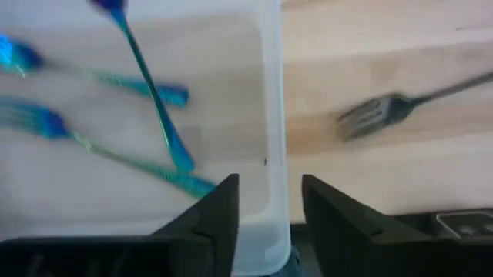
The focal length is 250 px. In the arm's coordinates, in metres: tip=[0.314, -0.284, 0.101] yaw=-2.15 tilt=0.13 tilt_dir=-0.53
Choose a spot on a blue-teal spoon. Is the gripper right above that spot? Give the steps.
Blue-teal spoon: at (177, 152)
Going straight down, the gripper lands at: (262, 135)
Offset right in the picture ≈ -0.074 m
Offset up in the picture ≈ -0.015 m
Picture right, in the arm's axes = (cos(yaw), sin(yaw)) = (cos(-2.15), sin(-2.15)) = (-0.547, -0.837)
Picture up, in the arm's axes = (-sin(yaw), cos(yaw)) = (0.837, -0.547)
Move = offset right × picture right + offset up × picture up = -0.074 × (-0.547, -0.837) + (-0.015) × (0.837, -0.547) = (0.028, 0.070) m
New position = tip + move = (0.314, -0.284) + (0.028, 0.070) = (0.342, -0.214) m
Distance to move = √(0.028² + 0.070²) = 0.075 m
Lined up (within 0.02 m)? 0.075 ≥ 0.02, so no
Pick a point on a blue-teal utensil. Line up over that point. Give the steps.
Blue-teal utensil: at (26, 116)
Going straight down, the gripper lands at: (262, 135)
Offset right in the picture ≈ -0.207 m
Offset up in the picture ≈ 0.017 m
Picture right, in the arm's axes = (cos(yaw), sin(yaw)) = (cos(-2.15), sin(-2.15)) = (-0.547, -0.837)
Picture up, in the arm's axes = (-sin(yaw), cos(yaw)) = (0.837, -0.547)
Move = offset right × picture right + offset up × picture up = -0.207 × (-0.547, -0.837) + 0.017 × (0.837, -0.547) = (0.127, 0.164) m
New position = tip + move = (0.314, -0.284) + (0.127, 0.164) = (0.441, -0.120) m
Distance to move = √(0.127² + 0.164²) = 0.207 m
Lined up before moving (within 0.02 m)? 0.207 ≥ 0.02, so no
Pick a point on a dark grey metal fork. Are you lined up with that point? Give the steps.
Dark grey metal fork: at (384, 111)
Going straight down, the gripper lands at: (262, 135)
Offset right in the picture ≈ 0.101 m
Offset up in the picture ≈ 0.021 m
Picture right, in the arm's axes = (cos(yaw), sin(yaw)) = (cos(-2.15), sin(-2.15)) = (-0.547, -0.837)
Picture up, in the arm's axes = (-sin(yaw), cos(yaw)) = (0.837, -0.547)
Move = offset right × picture right + offset up × picture up = 0.101 × (-0.547, -0.837) + 0.021 × (0.837, -0.547) = (-0.038, -0.096) m
New position = tip + move = (0.314, -0.284) + (-0.038, -0.096) = (0.276, -0.380) m
Distance to move = √((-0.038)² + (-0.096)²) = 0.103 m
Lined up (within 0.02 m)? 0.103 ≥ 0.02, so no
